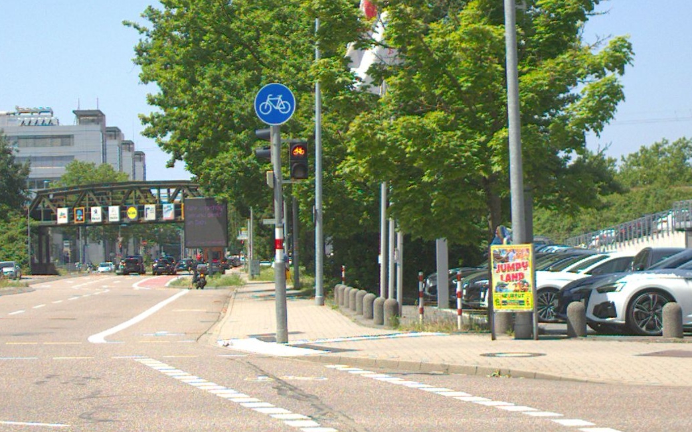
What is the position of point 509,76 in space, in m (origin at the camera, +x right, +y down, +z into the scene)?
(2.35, -2.00, 32.88)

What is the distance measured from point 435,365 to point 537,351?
183 centimetres

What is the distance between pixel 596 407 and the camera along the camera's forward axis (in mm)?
19415

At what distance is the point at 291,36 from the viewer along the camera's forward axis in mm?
63446

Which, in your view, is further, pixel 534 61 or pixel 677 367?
pixel 534 61

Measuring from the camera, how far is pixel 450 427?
56.7ft

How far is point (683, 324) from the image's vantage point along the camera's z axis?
94.7 ft

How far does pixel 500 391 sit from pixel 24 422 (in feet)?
17.2

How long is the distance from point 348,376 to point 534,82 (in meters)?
7.18

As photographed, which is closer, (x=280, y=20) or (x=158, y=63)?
(x=280, y=20)

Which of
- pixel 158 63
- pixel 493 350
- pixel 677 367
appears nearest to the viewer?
pixel 677 367

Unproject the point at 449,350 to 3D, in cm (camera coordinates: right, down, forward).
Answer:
(125, 162, 2756)

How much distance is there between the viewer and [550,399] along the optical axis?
20.6 meters

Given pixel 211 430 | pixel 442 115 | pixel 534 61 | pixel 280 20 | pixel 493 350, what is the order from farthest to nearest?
pixel 280 20, pixel 442 115, pixel 534 61, pixel 493 350, pixel 211 430

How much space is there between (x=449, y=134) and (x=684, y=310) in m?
4.19

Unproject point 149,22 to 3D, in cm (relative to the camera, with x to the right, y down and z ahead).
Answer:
(-578, -565, 6698)

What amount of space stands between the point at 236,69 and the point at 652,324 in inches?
1261

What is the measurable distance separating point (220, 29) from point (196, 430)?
5125cm

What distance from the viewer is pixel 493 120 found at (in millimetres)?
34271

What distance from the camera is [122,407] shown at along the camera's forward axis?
64.9 ft

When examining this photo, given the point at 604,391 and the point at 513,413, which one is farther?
the point at 604,391

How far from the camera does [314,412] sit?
18.8 meters

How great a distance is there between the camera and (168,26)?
67.0 meters
